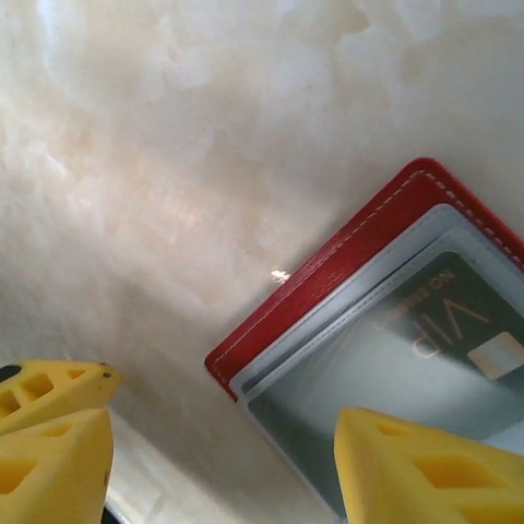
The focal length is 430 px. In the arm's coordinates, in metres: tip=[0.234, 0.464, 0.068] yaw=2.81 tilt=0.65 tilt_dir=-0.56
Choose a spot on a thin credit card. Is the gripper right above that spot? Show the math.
Thin credit card: at (442, 355)
Where the gripper would land: (320, 340)
Offset right in the image: about 0.034 m
Offset up in the image: about 0.005 m (as if seen from straight overhead; perspective puts the point's pixel below the landing spot)
Image right, in the arm's axes = (cos(yaw), sin(yaw)) = (cos(2.81), sin(2.81)) = (-0.946, 0.326)
Image up, in the arm's axes = (-sin(yaw), cos(yaw)) = (-0.326, -0.946)
Move = offset right * image right + offset up * image up = 0.034 * (-0.946, 0.326) + 0.005 * (-0.326, -0.946) = (-0.034, 0.006) m
Target = tip + move = (0.234, 0.464) + (-0.034, 0.006) = (0.200, 0.470) m
Distance to move = sqrt((-0.034)^2 + 0.006^2) = 0.035 m
Lined up (within 0.02 m)? 0.035 >= 0.02, so no
